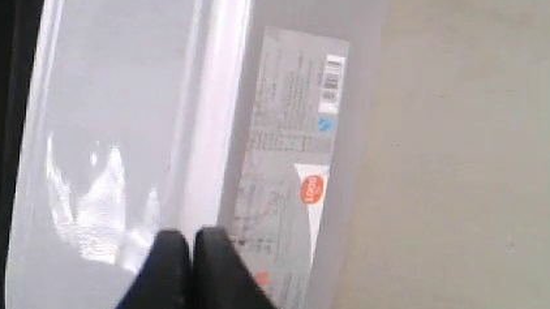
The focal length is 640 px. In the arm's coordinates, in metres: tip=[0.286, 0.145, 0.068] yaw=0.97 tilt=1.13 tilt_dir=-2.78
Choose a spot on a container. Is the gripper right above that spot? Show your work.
Container: pixel (209, 44)
Spot straight below the gripper: (477, 267)
Gap right in the picture ≈ -0.023 m
Gap up in the picture ≈ 0.053 m
Picture right, in the arm's axes = (cos(yaw), sin(yaw)) = (cos(0.97), sin(0.97)) = (0.565, 0.825)
Picture up, in the arm's axes = (-sin(yaw), cos(yaw)) = (-0.825, 0.565)
Move = gap right * picture right + gap up * picture up = -0.023 * (0.565, 0.825) + 0.053 * (-0.825, 0.565) = (-0.057, 0.011) m
Target = tip + move = (0.286, 0.145) + (-0.057, 0.011) = (0.229, 0.156) m
Length of the move = sqrt((-0.057)^2 + 0.011^2) = 0.058 m
Lined up (within 0.02 m)? 0.058 >= 0.02, so no
